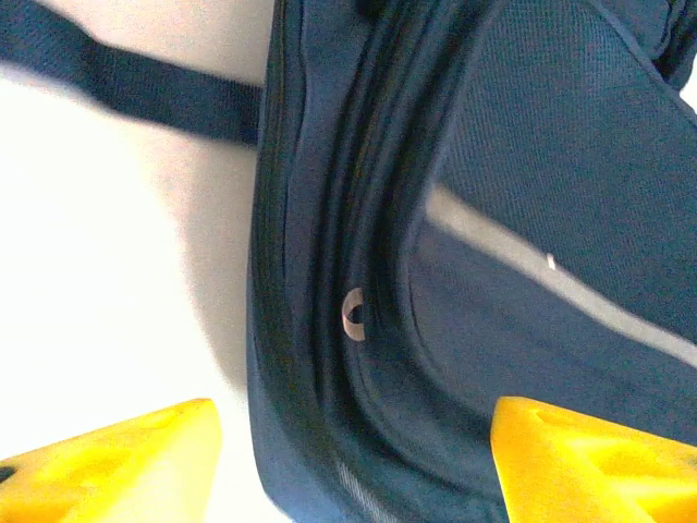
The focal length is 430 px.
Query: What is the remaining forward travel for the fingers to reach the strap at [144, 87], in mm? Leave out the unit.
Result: 99
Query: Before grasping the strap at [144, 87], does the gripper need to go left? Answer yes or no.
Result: yes
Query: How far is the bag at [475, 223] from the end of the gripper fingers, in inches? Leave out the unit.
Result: 4.4
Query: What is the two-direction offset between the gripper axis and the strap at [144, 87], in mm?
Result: left by 78 / up by 62
